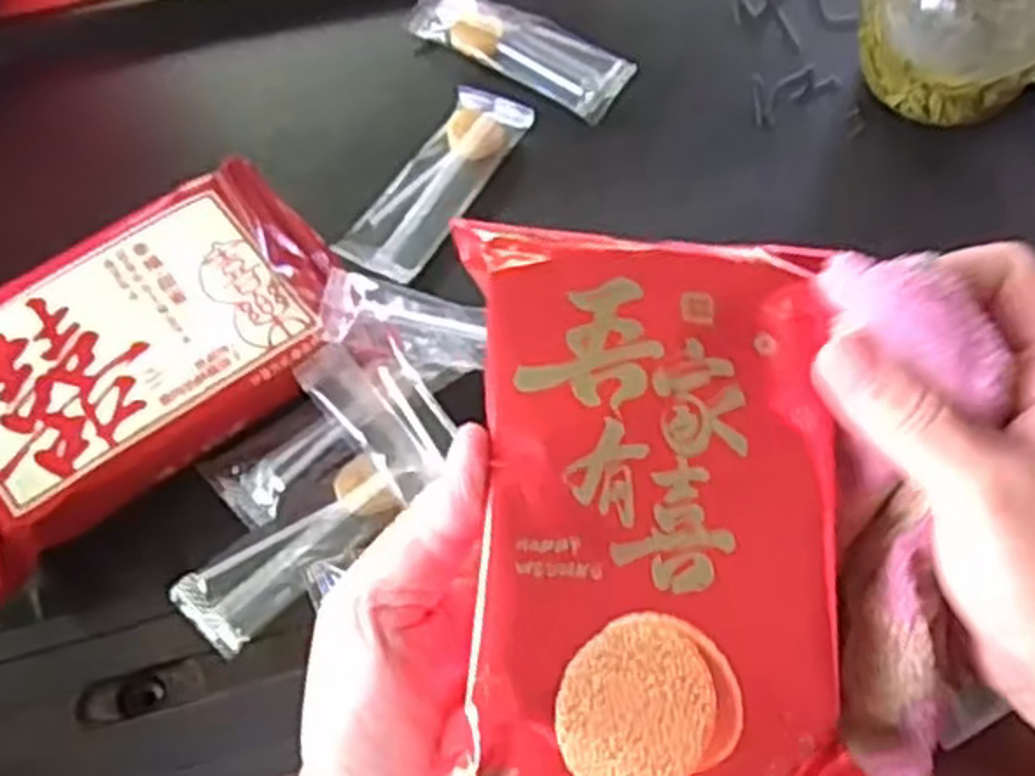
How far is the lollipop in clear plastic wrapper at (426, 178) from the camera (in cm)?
45.0
